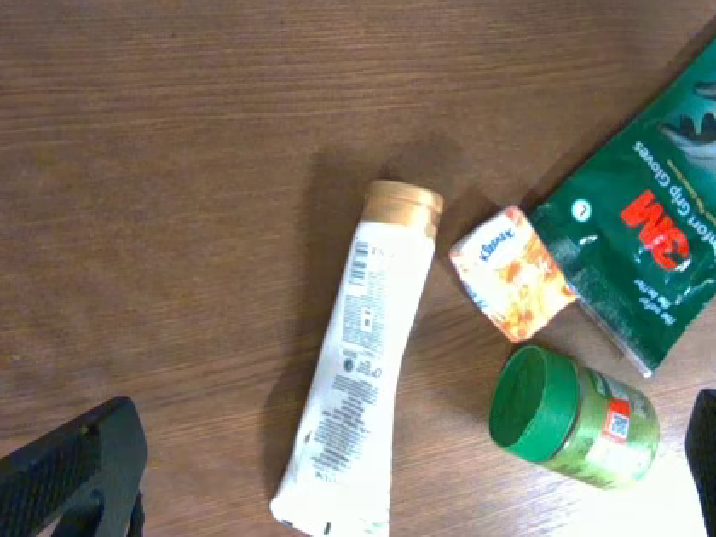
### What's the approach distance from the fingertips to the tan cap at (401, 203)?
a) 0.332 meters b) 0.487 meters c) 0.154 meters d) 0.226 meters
d

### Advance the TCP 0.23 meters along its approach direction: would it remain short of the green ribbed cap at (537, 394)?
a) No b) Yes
a

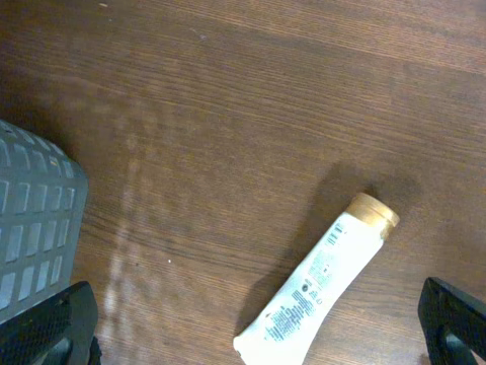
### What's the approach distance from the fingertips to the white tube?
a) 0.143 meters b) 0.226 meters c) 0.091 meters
a

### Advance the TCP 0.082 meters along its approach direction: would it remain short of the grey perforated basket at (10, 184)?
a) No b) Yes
b

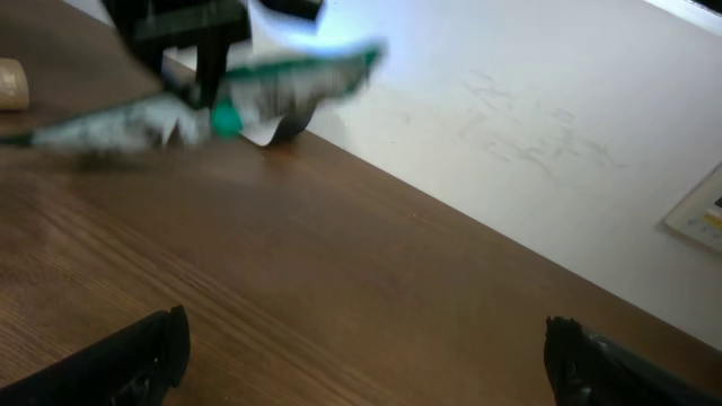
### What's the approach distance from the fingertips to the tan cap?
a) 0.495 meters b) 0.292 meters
b

